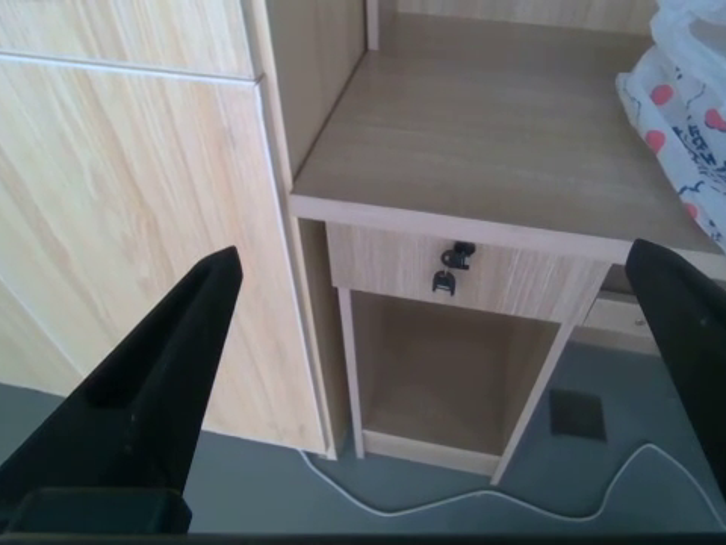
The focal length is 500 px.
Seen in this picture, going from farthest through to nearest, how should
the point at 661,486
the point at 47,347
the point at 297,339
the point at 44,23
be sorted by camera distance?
the point at 661,486, the point at 47,347, the point at 297,339, the point at 44,23

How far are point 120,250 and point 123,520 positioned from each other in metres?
0.627

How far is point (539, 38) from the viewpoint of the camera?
29.00 inches

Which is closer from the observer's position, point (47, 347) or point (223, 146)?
point (223, 146)

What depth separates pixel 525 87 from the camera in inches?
25.43

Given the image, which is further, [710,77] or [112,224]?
[112,224]

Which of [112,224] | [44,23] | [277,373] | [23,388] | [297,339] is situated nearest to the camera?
[44,23]

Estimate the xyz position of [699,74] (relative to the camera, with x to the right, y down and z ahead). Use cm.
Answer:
(32.3, -18.9, 46.5)

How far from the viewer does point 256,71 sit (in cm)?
42.0

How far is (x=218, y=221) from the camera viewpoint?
55.4cm

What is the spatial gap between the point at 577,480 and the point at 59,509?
44.56 inches

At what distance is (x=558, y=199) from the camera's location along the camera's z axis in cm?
49.6

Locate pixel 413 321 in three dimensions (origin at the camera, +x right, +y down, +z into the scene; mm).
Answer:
(119, 113, 1114)

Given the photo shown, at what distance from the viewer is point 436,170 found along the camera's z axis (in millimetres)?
528

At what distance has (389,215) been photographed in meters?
0.491

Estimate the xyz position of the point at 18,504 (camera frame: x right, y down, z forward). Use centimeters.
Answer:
(-4.6, 3.1, 7.0)

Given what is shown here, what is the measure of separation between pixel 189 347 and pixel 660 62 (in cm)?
59.5

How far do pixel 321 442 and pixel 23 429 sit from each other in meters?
0.634

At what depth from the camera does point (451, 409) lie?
3.238 feet

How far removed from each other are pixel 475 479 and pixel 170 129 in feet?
2.887

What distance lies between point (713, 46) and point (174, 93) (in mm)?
549

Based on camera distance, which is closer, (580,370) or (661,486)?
(661,486)

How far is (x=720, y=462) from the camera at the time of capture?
9.1 centimetres
